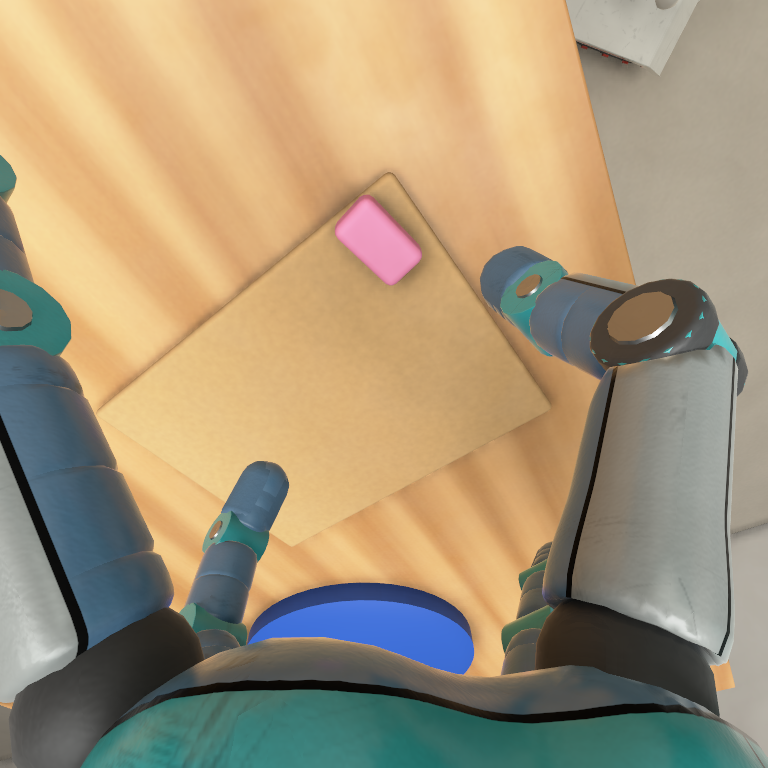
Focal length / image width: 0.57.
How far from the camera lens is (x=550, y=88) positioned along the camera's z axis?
22.1 cm

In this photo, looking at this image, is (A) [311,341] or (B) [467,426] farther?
(B) [467,426]

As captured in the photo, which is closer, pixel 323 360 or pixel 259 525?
pixel 259 525

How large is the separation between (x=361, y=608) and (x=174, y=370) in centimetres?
29.8

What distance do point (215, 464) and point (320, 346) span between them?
0.445ft

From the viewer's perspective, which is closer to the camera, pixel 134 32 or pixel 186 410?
pixel 134 32

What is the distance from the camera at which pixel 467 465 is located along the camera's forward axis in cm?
36.9

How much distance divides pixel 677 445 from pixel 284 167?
23.8cm

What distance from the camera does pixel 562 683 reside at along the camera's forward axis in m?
0.04

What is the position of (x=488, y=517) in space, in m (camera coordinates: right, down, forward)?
(0.094, 0.120, 0.408)

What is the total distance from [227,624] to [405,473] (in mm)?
256

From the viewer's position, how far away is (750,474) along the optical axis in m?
1.49

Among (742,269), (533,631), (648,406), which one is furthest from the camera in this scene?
(742,269)

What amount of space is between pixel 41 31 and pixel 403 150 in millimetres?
170

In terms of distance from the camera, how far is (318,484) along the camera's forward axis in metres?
0.36

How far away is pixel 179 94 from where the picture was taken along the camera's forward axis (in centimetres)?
21.7

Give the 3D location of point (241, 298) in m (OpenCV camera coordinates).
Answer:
(-0.085, -0.051, 0.270)

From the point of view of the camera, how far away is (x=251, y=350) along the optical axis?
291mm

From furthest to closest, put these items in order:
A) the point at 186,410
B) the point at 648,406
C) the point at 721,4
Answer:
the point at 721,4 > the point at 186,410 > the point at 648,406

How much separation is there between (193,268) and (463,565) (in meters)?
0.36

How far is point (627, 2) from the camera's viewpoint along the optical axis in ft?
2.24

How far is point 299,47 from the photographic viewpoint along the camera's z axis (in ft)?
0.68

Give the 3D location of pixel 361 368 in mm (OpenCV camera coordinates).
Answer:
(-15, -10, 301)
